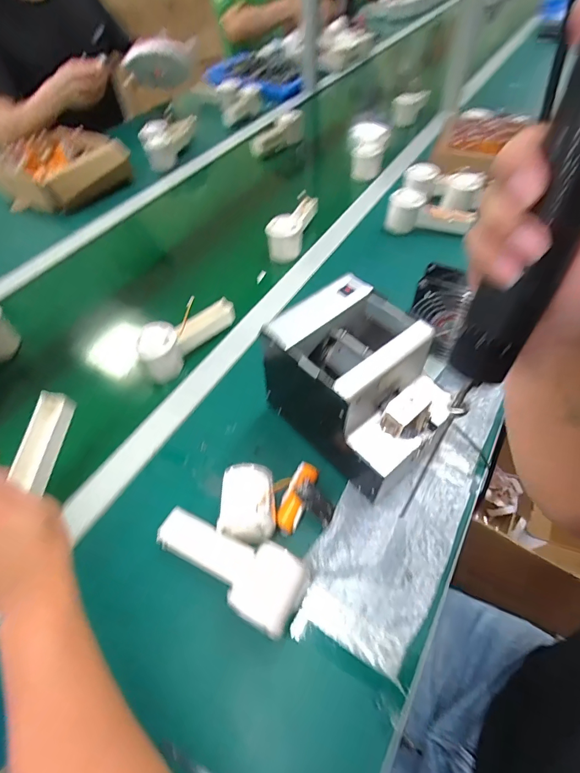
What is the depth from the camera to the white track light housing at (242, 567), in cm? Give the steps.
Edges: (167, 515), (298, 608)
True size across the view ≈ 15.7 cm
Size in the image = √((298 − 167)² + (608 − 515)²) = 161 px
Focal length ≈ 400 px
Depth = focal length × true size ÷ size in the image = 400 × 15.7 ÷ 161 = 39.0 cm
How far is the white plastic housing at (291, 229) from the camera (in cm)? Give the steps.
Edges: (306, 195), (279, 264)
True size across the view ≈ 13.9 cm
Size in the image = √((306 − 279)² + (264 − 195)²) = 74 px
Depth = focal length × true size ÷ size in the image = 400 × 13.9 ÷ 74 = 75.1 cm
